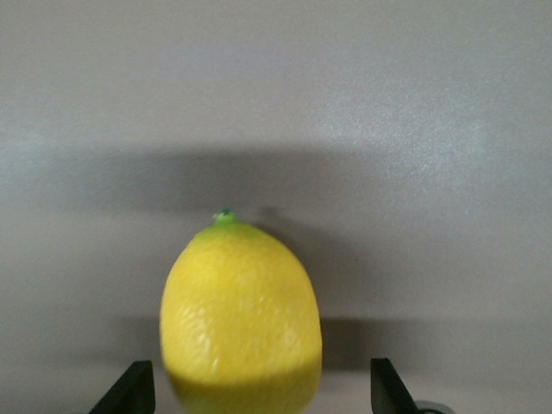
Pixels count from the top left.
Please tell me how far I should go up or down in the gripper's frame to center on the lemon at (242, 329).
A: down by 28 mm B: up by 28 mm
B
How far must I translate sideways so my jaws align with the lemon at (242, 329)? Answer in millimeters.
Left by 5 mm.
